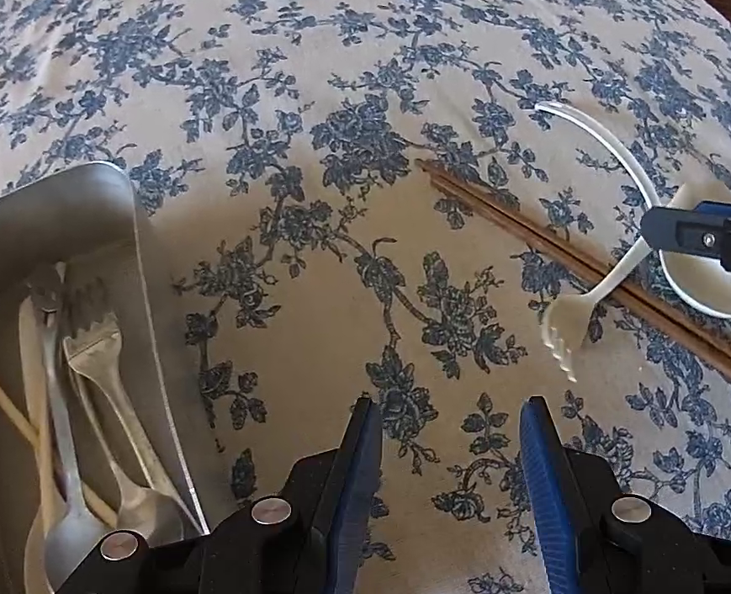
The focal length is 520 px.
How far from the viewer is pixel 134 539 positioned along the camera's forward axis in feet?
0.247

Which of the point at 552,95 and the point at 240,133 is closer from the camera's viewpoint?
the point at 240,133

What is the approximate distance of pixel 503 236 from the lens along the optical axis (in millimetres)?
236

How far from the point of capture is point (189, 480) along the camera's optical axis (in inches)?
5.13

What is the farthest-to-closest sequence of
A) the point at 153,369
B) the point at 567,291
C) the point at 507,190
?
the point at 507,190 > the point at 567,291 > the point at 153,369

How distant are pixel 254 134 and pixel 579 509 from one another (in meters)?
0.247

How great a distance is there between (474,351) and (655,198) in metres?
0.144

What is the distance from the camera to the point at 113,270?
22.1 centimetres

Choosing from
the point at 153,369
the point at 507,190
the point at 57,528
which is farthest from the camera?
the point at 507,190

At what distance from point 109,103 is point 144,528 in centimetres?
25.2

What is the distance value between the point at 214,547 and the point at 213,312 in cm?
15.1

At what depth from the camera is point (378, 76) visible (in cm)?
29.2

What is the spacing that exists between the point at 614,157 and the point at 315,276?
18.2 cm

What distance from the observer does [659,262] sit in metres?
0.230

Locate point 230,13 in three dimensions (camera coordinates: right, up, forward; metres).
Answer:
(-0.106, 0.203, 0.330)

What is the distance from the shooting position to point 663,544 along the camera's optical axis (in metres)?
0.060

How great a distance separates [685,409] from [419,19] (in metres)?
0.297

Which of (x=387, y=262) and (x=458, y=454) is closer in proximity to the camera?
(x=458, y=454)

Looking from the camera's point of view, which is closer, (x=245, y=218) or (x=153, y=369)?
(x=153, y=369)

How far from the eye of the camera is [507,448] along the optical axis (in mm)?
188

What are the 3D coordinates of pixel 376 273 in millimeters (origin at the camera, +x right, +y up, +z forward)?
(5, 10, 225)

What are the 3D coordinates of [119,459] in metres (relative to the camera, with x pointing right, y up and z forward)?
(-0.098, -0.063, 0.180)

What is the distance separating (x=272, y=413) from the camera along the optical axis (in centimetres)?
19.5
